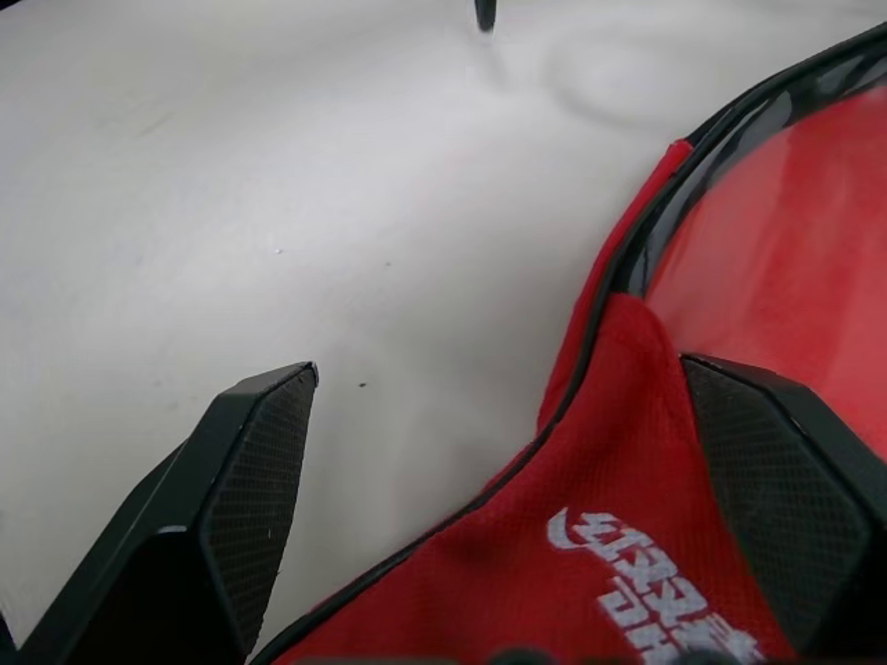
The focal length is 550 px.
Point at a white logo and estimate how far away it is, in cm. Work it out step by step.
Location: (663, 617)
Edges: (619, 626), (676, 568)
Span in the image = √((676 - 619)² + (626 - 568)²) = 81 px
Physical span ≈ 1.3 cm
Depth = focal length × physical span / span in the image = 550 × 1.3 / 81 = 8.8 cm
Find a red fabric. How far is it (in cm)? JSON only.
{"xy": [488, 588], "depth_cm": 9.3}
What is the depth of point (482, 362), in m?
0.13
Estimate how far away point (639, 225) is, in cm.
13.4
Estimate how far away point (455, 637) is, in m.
0.09
